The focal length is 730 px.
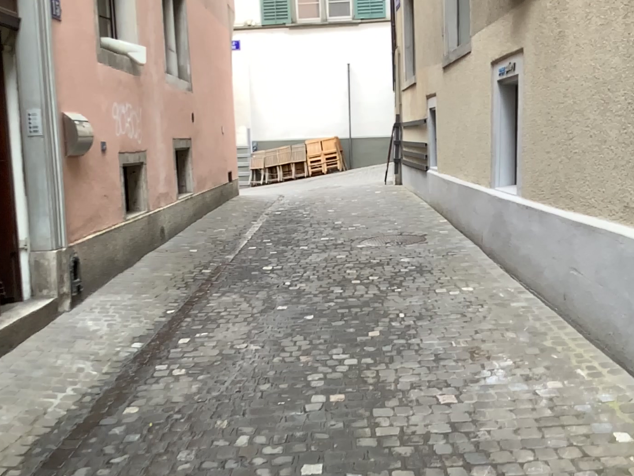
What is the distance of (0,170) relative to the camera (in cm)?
486

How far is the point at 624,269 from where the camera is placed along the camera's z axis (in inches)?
149

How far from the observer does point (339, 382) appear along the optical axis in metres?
3.94

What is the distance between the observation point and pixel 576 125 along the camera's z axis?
4.47 m

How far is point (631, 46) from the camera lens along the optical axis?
3634mm

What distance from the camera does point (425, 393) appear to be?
3705mm

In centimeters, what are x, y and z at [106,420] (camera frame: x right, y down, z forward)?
(-104, 90, 367)

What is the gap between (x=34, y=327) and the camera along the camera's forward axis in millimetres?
4958

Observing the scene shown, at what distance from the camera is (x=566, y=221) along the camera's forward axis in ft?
15.3

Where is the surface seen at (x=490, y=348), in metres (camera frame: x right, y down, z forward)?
(1.03, 0.65, 4.29)

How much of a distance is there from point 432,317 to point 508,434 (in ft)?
5.95

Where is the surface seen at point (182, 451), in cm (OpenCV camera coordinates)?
(-60, 94, 329)

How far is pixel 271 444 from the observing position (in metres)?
3.28

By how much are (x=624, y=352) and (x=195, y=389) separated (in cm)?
229
